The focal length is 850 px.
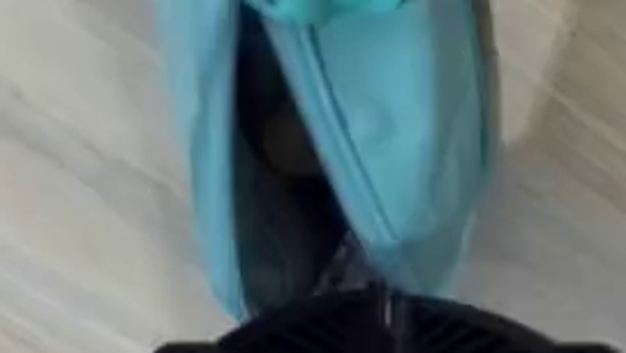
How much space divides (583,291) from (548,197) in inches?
1.48

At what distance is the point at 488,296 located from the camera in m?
0.302

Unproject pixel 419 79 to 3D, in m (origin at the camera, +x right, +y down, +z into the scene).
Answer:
(0.028, -0.025, 0.219)

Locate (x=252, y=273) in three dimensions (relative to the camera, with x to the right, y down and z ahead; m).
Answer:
(-0.016, 0.026, 0.228)

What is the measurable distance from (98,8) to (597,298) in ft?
0.671

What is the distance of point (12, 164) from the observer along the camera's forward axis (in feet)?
1.121

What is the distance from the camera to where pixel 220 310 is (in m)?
0.337

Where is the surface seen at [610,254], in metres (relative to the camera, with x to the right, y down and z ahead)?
(0.103, 0.027, 0.284)

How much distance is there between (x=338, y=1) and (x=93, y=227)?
6.77 inches

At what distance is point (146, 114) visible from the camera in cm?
31.8

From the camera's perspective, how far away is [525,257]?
293mm

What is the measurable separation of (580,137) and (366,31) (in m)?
0.099

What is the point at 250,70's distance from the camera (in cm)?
22.5

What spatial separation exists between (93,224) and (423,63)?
17.4 cm

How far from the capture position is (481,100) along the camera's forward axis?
0.830 feet

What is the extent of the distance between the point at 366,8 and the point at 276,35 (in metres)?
0.023

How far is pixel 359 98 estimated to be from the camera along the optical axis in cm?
21.6

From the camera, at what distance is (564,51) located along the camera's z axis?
0.268m
